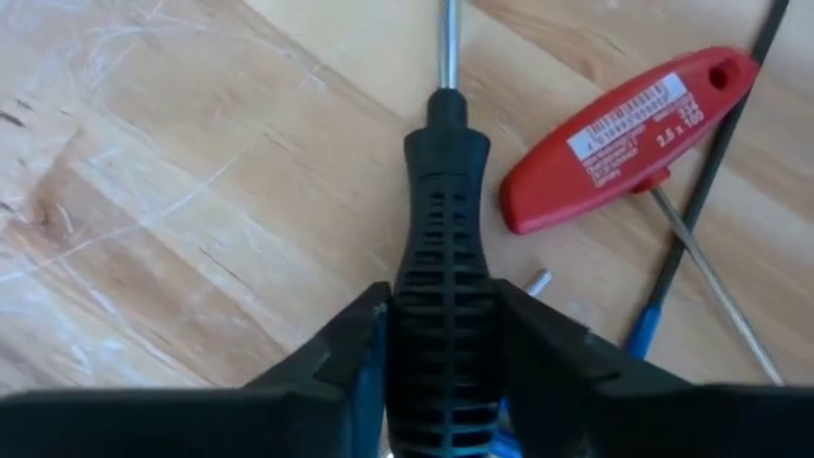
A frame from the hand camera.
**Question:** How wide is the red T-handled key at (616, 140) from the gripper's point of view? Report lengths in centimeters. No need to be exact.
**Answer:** I'd estimate 3 centimeters.

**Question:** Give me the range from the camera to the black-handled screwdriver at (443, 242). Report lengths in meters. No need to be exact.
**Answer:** About 0.10 meters.

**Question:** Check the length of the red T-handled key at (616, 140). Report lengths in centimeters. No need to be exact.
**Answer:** around 8 centimeters

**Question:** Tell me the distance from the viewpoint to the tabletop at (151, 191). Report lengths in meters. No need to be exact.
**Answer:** 0.12 meters.

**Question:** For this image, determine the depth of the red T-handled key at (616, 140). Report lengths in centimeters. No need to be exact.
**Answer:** 11 centimeters, roughly.

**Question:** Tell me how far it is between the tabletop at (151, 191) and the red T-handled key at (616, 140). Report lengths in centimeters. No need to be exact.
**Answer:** Roughly 13 centimeters in a straight line.

